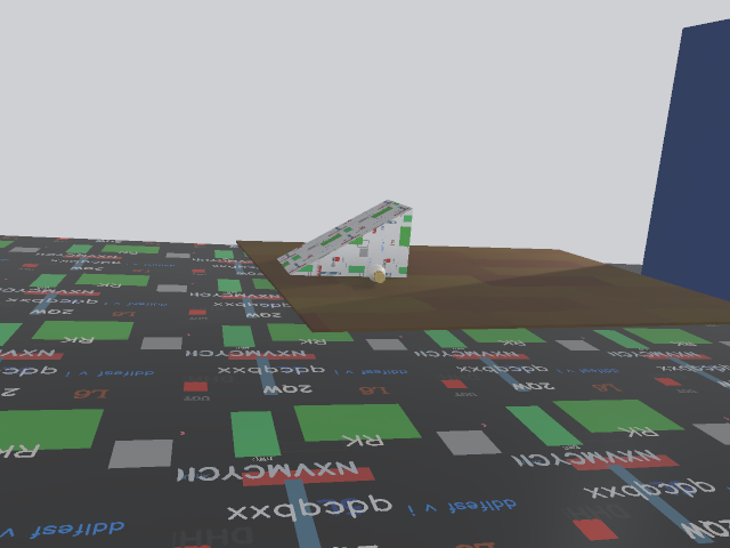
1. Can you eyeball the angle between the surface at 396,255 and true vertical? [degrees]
0
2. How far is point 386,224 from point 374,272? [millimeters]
64
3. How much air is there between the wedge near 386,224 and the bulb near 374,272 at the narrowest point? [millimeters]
16
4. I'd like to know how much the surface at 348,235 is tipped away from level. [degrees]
30
